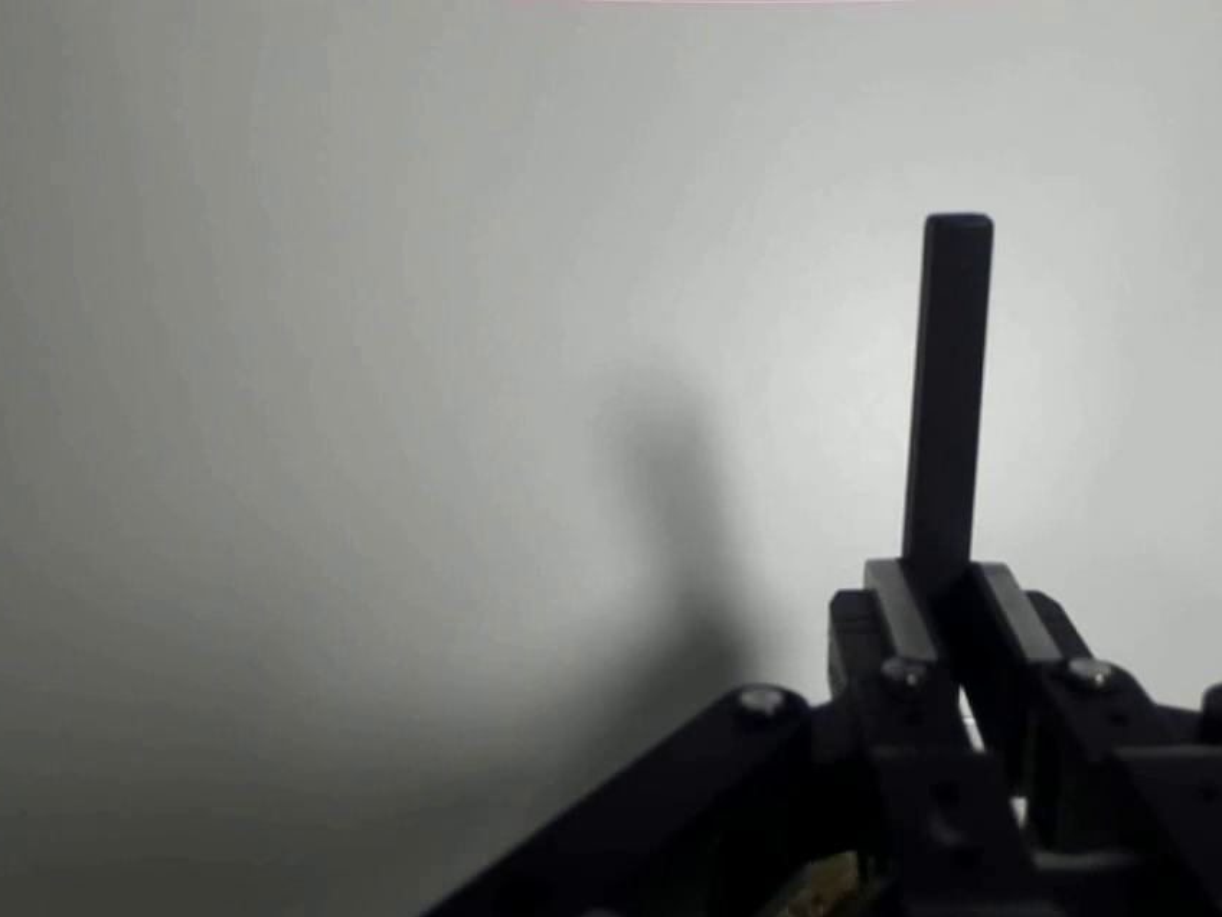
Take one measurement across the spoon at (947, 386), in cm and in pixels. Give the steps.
Actual span ≈ 5.9 cm
Edge pixels: (933, 596), (960, 214)
Span in pixels = √((960 − 933)² + (596 − 214)²) = 383 px
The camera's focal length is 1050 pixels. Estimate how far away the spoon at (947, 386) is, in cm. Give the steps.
Depth = focal length × actual span ÷ span in pixels = 1050 × 5.9 ÷ 383 = 16.2 cm
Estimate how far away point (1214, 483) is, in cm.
26.9
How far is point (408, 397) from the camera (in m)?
0.23
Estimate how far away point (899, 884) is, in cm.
8.8
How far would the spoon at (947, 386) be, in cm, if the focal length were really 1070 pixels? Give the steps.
Depth = focal length × actual span ÷ span in pixels = 1070 × 5.9 ÷ 383 = 16.5 cm
